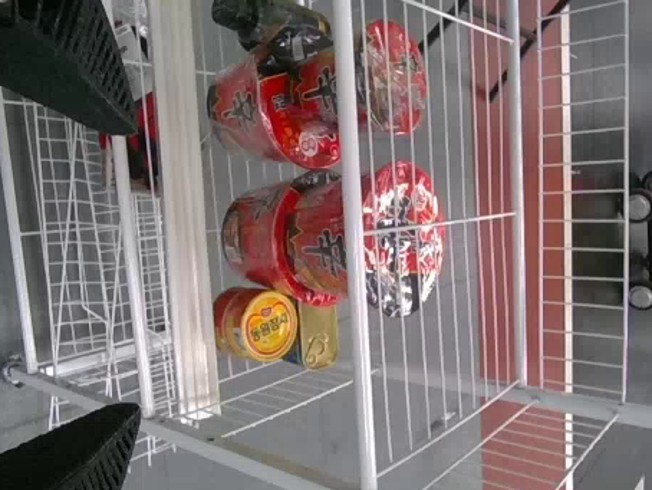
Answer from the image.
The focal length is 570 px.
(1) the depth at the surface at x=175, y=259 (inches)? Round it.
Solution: About 23 inches from the camera.
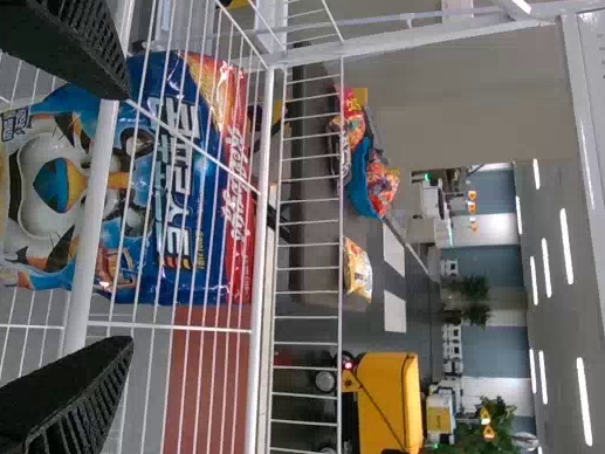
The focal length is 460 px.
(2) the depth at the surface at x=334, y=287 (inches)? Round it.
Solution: About 54 inches from the camera.
